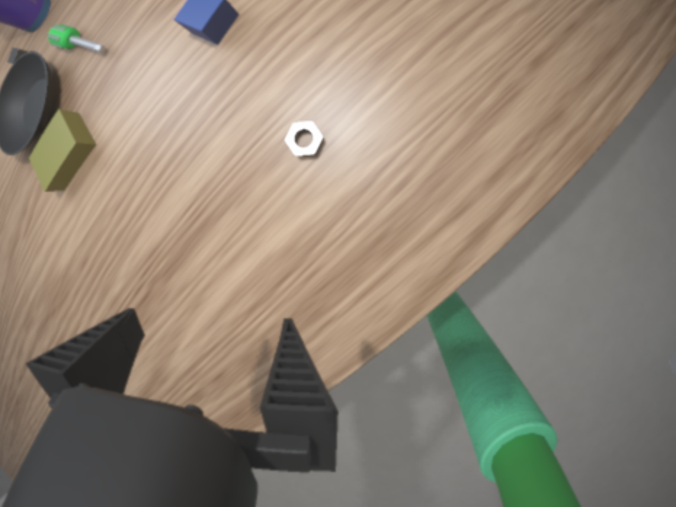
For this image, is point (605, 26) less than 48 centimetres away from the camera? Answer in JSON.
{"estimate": true}
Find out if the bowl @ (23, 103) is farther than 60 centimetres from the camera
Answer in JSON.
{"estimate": false}
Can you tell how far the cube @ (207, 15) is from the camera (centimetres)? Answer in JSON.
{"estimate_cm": 22.9}
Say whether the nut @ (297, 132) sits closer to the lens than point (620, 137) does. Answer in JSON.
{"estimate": true}
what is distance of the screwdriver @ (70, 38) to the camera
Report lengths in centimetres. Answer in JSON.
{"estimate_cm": 26.0}
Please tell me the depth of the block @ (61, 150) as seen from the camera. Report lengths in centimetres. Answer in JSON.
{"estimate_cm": 26.9}
